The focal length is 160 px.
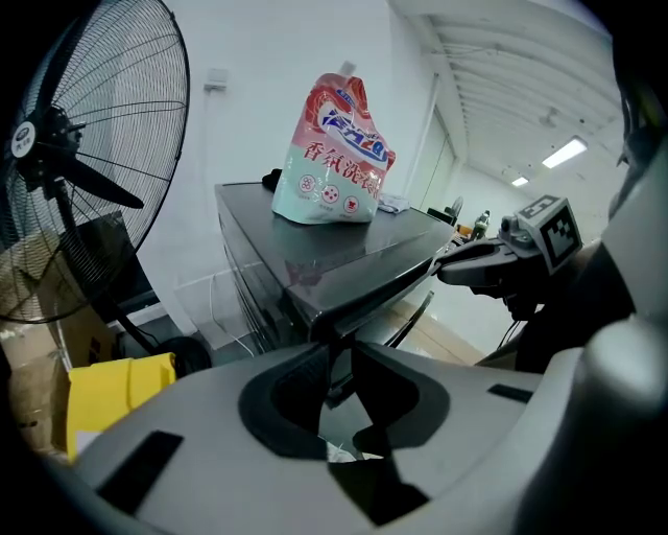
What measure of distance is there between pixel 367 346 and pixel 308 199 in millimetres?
183

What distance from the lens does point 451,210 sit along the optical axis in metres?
2.673

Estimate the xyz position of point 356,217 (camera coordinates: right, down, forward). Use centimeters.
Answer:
(2.9, -7.3, 23.0)

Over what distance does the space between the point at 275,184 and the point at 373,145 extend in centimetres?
28.6

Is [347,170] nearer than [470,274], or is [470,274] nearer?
[470,274]

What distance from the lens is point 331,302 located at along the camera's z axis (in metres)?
0.124

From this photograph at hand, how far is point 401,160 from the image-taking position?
142.3 centimetres

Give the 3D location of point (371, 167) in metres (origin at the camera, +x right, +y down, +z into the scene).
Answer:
(0.052, -0.152, 0.216)

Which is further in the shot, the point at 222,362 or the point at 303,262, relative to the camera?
the point at 222,362

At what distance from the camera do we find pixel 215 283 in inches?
21.63

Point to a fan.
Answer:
(74, 167)

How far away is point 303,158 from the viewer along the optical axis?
18.3 centimetres

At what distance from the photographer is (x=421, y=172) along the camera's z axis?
2.210m

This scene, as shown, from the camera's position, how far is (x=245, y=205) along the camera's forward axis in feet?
0.799

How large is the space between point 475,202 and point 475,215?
41.8 centimetres

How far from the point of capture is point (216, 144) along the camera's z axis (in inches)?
17.08

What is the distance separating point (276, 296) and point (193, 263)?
2.096 ft

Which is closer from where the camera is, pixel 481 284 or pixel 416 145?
pixel 481 284
